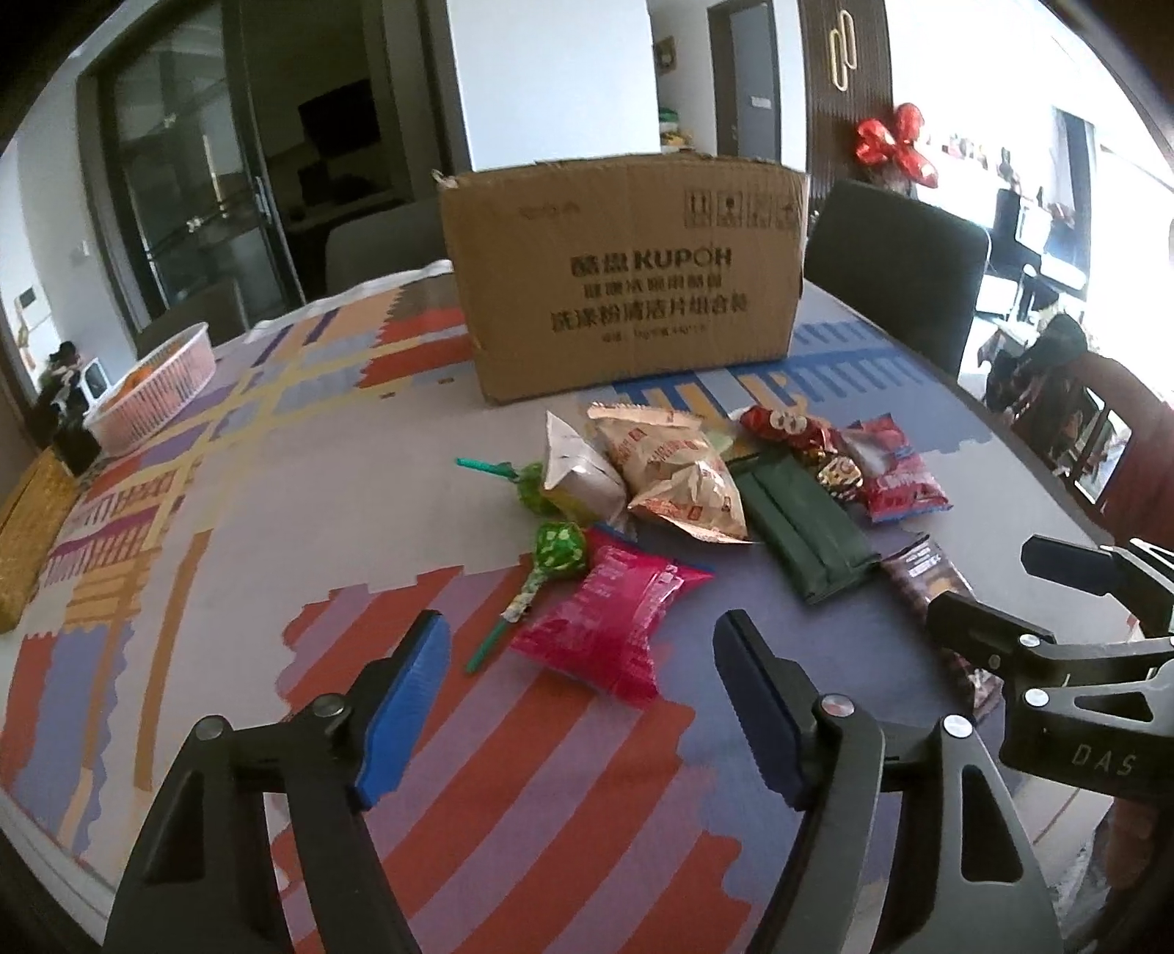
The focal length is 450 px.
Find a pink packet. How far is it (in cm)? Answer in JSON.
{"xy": [610, 617], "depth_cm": 15.2}
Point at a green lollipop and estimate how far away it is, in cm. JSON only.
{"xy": [558, 551], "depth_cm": 18.5}
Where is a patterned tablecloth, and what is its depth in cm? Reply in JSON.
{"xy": [221, 588], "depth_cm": 20.9}
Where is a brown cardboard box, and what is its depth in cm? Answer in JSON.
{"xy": [624, 272], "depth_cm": 24.6}
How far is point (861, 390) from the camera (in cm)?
28.4
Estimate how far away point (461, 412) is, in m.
0.305
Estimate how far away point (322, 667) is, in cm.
17.3
